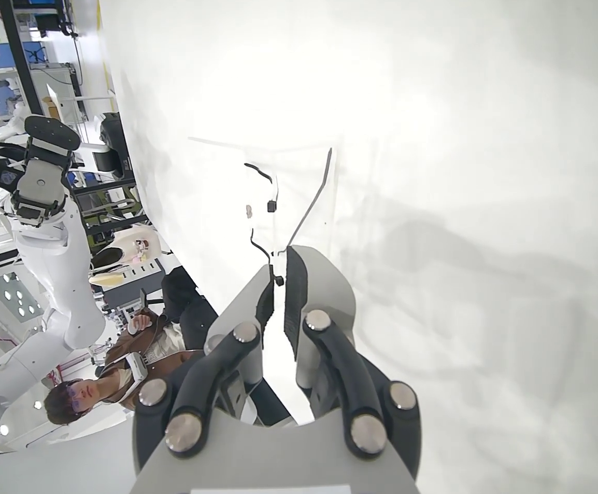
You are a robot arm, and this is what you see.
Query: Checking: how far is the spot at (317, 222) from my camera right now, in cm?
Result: 15.7 centimeters.
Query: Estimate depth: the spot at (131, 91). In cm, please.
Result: 33.6 centimeters.
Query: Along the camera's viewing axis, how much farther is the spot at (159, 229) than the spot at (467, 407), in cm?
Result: 37.1 centimeters.
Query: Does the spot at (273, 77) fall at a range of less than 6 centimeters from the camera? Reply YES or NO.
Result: NO.
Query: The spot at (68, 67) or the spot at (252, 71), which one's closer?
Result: The spot at (252, 71).
